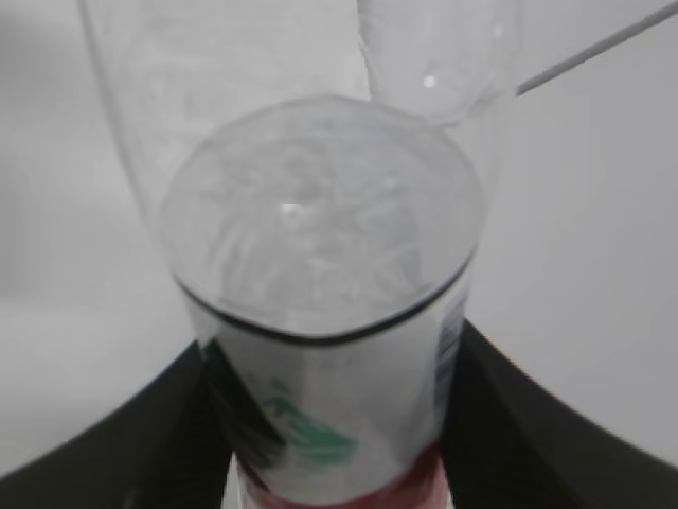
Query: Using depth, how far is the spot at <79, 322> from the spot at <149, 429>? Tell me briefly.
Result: roughly 166 mm
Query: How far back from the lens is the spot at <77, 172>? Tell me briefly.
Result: It's about 240 mm away.
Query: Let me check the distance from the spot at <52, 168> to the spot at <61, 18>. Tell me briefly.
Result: Close to 85 mm.
